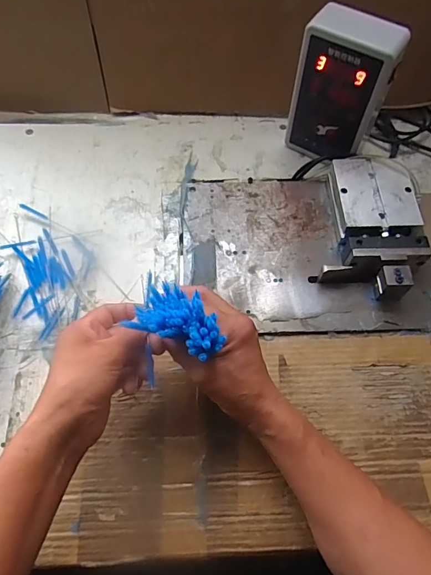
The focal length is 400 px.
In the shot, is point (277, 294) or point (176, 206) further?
point (176, 206)

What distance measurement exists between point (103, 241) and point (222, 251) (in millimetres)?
160

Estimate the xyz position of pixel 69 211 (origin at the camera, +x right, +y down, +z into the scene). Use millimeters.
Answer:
(-202, -105, 560)

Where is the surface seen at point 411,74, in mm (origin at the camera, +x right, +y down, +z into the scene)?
(301, -327, 611)

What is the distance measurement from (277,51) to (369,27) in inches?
6.33

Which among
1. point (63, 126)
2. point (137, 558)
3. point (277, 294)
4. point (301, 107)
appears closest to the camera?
point (137, 558)

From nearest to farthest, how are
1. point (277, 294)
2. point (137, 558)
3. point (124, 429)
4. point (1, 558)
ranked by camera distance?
point (1, 558)
point (137, 558)
point (124, 429)
point (277, 294)

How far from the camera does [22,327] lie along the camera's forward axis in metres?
0.48

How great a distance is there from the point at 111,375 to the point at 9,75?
0.56 metres

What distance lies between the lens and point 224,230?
530mm

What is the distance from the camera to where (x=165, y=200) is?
568 millimetres

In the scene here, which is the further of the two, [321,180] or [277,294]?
[321,180]

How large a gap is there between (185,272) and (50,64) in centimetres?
40.4

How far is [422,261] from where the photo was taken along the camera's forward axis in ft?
1.54

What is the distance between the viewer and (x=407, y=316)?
0.47 metres

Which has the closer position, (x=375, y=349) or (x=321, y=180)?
(x=375, y=349)

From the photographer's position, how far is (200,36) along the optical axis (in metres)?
0.58

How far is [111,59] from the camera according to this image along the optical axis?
602mm

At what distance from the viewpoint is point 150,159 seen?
606mm

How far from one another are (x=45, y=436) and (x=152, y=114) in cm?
52.2

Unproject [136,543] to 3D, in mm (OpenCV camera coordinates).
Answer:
(-74, 240, 375)

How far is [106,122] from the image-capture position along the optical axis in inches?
25.25

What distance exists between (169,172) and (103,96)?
0.573ft
